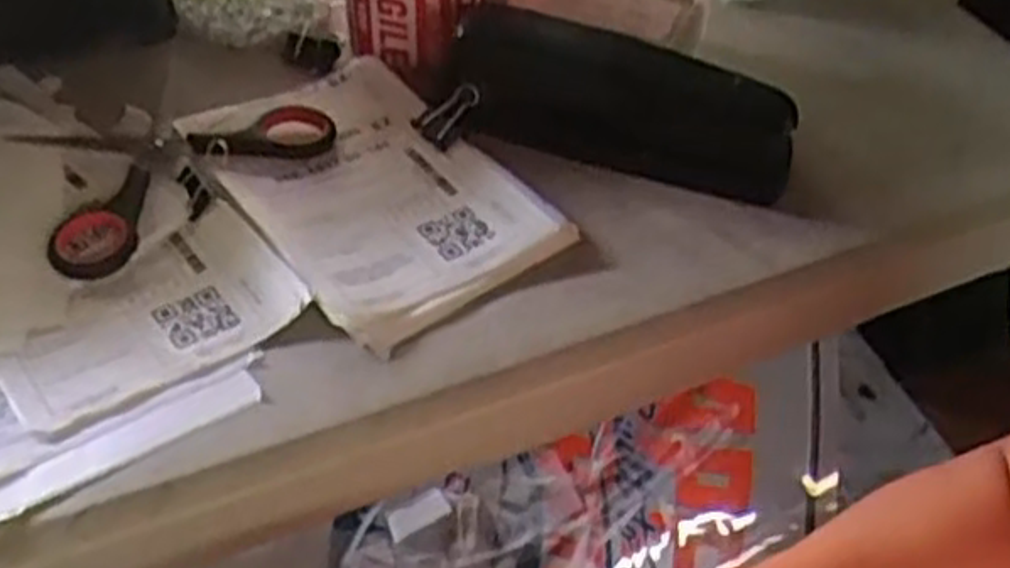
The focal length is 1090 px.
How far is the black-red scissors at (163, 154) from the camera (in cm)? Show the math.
Edge pixels: (13, 142), (320, 110)
Real size across the view ≈ 12.8 cm
Apparent size = √((320 - 13)² + (142 - 110)²) = 309 px
Depth = focal length × real size / apparent size = 1090 × 12.8 / 309 = 45.2 cm
